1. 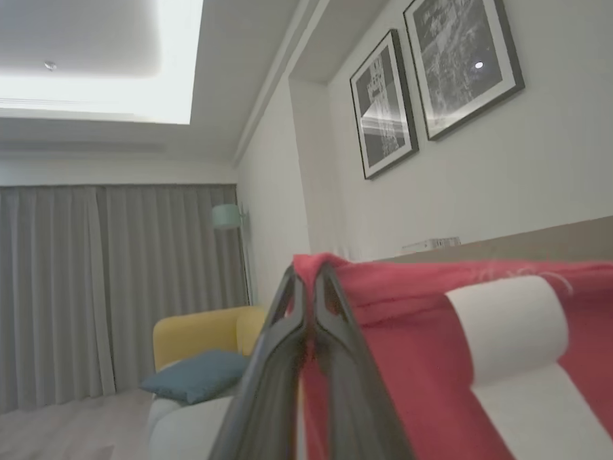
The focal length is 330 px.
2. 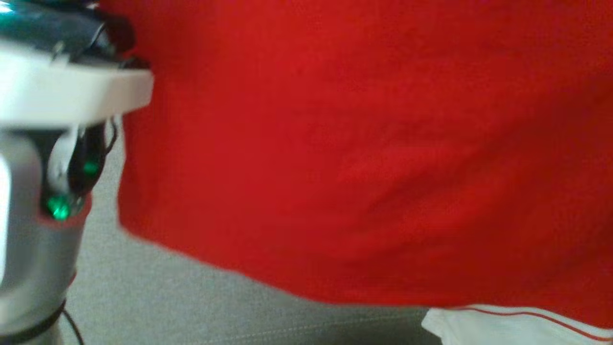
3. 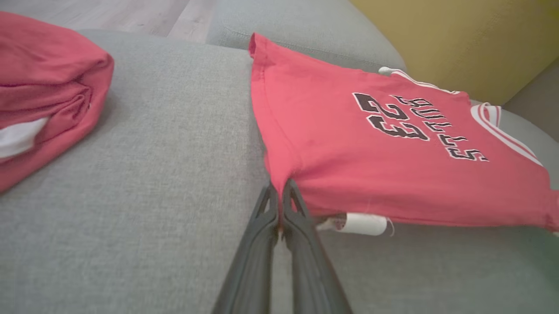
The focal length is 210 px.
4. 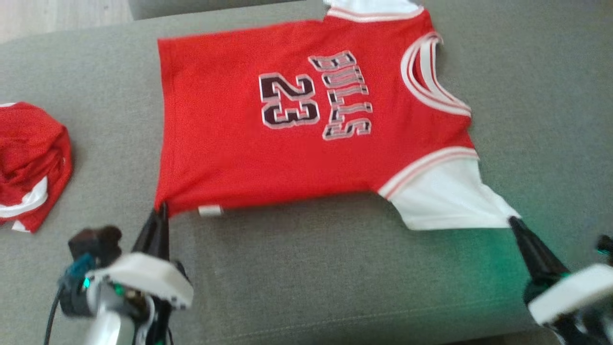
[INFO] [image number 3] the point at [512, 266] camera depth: 0.19 metres.
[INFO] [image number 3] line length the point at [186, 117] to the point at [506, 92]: 0.86 metres.
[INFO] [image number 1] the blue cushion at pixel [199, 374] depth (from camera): 1.59 metres.
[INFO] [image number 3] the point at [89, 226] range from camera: 0.13 metres.
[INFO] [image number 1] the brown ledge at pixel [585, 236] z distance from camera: 0.68 metres.
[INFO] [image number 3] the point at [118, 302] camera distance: 0.12 metres.
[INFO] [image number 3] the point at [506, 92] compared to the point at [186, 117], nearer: The point at [186, 117].
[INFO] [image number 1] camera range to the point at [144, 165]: 3.67 metres.
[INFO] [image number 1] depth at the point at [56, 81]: 2.51 metres.
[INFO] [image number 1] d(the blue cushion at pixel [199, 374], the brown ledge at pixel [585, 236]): 1.60 metres.
